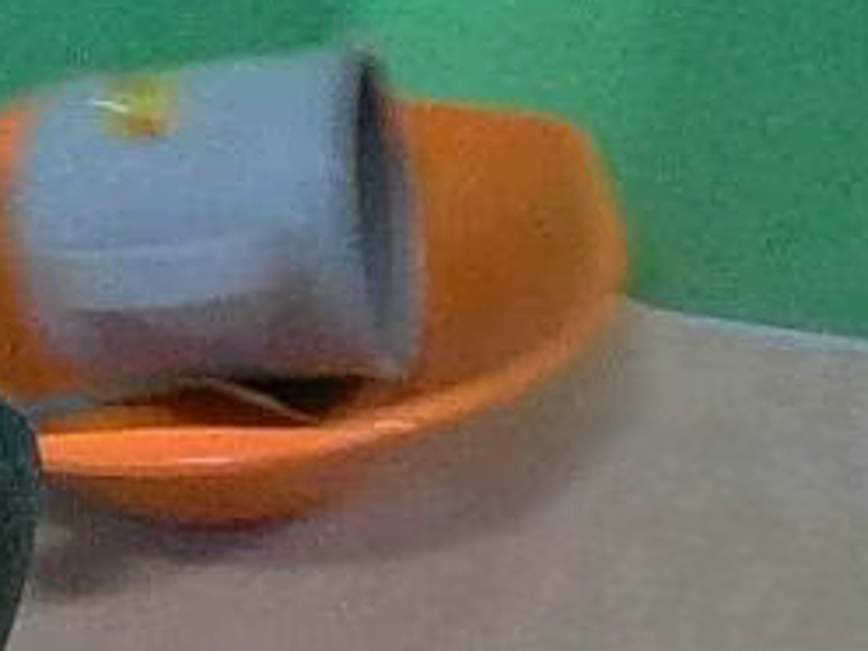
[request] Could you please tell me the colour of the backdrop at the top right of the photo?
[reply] Green
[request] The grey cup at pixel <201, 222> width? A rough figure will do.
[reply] Approximately 10 cm.
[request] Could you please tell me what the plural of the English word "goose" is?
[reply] The plural of "goose" is "geese".
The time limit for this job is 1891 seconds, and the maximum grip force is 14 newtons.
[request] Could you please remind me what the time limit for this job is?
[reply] The time limit for this job is 1891 seconds.
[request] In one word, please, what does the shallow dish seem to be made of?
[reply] Plastic
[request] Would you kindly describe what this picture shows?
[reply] A bluish-grey cup lies on its side in an orange dish on a pale surface, with a green backdrop behind it.
